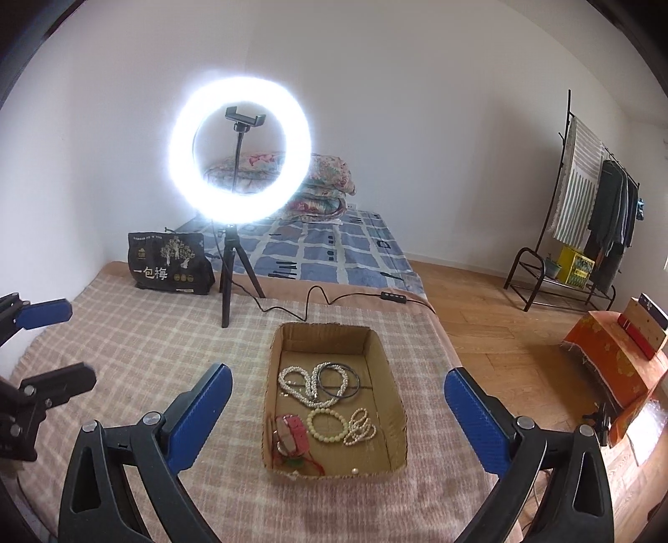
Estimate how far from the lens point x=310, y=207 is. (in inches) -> 46.8 in
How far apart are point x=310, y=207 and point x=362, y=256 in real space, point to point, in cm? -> 42.3 cm
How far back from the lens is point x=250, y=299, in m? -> 0.582 m
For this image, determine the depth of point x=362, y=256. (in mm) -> 948 mm
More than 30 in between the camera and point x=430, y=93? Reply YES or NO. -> YES
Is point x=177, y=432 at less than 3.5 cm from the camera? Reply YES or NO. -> NO
